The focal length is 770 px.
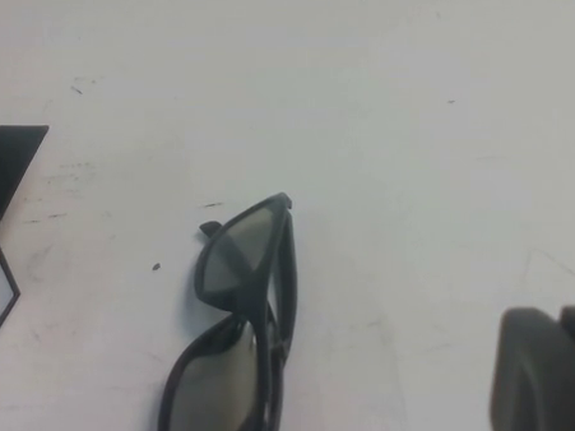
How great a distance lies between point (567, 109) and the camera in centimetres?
40.6

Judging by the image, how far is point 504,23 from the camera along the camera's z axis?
1.574ft

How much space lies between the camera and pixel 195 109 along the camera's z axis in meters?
0.45

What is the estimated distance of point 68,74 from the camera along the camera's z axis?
497mm

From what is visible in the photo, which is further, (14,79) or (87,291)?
(14,79)

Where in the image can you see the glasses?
(235, 351)

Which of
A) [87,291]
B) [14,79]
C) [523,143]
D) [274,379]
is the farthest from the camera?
[14,79]

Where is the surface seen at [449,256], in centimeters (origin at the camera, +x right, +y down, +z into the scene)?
(7.0, 1.8, 33.6)

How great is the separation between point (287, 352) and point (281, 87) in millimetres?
199

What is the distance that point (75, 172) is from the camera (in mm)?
415

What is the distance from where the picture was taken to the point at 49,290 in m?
0.35

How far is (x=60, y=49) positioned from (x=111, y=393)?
30.1 cm

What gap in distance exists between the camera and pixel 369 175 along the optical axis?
385 millimetres

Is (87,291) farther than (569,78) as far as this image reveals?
No

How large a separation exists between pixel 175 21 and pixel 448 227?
0.28 meters

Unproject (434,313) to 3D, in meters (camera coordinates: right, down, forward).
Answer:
(0.059, 0.039, 0.313)

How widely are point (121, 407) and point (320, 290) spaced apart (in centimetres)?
9.5

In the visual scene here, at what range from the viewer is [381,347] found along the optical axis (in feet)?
0.99
